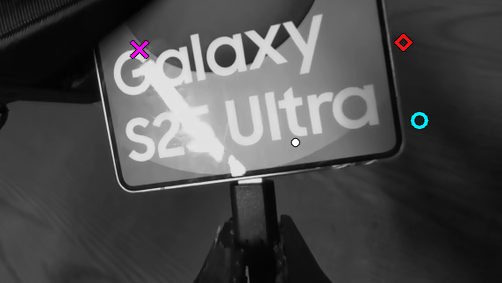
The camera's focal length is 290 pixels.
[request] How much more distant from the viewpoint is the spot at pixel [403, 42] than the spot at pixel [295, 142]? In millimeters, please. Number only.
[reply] 289
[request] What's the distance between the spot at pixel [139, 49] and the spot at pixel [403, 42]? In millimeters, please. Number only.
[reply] 379
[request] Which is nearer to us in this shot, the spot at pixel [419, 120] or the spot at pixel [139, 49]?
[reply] spot at pixel [139, 49]
